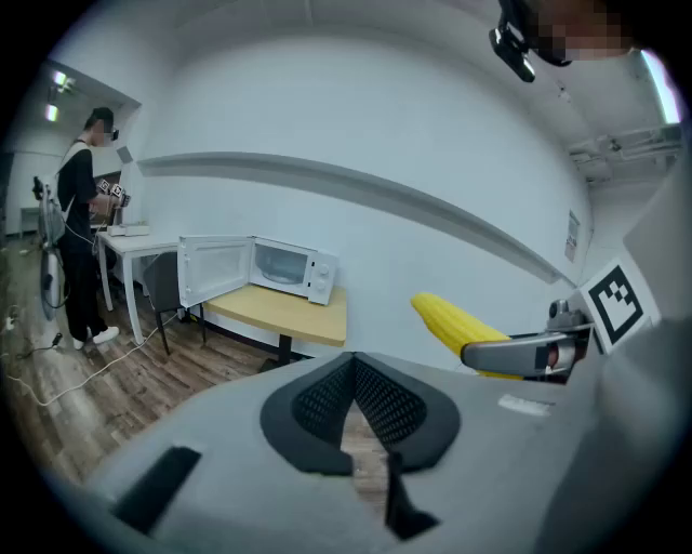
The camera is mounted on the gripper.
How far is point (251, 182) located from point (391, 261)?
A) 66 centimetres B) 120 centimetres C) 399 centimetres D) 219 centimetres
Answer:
B
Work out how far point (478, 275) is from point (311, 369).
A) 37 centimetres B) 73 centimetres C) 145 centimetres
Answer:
C
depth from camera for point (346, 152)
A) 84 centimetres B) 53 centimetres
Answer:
A
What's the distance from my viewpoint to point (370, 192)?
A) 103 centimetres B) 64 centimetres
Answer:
A
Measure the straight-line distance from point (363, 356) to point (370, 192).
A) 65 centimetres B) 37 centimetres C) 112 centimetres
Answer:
C
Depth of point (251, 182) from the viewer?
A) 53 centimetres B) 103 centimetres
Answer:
B
